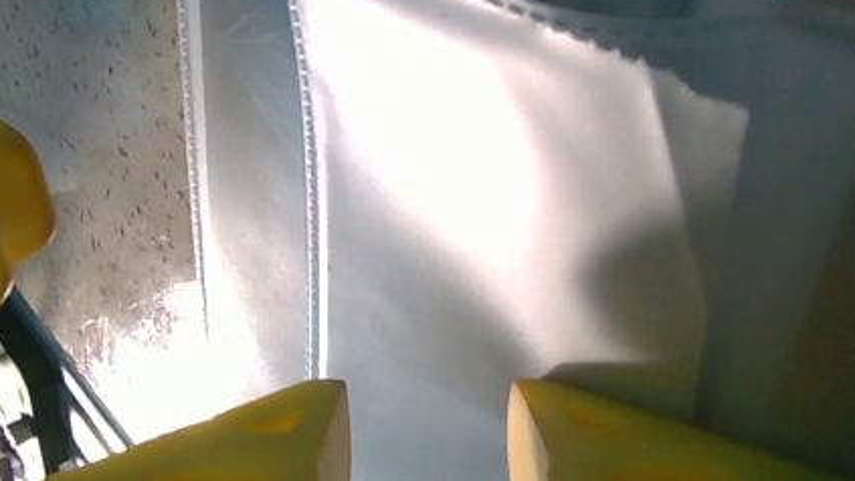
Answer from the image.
> Report the horizontal and vertical correction that brings the gripper in line with the sleeves at (478, 178). Tell me briefly.
1 centimeter to the right and 3 centimeters up.
> How much approach distance remains between the fingertips and the sleeves at (478, 178)? Tell me briefly.
1 centimeter or so.
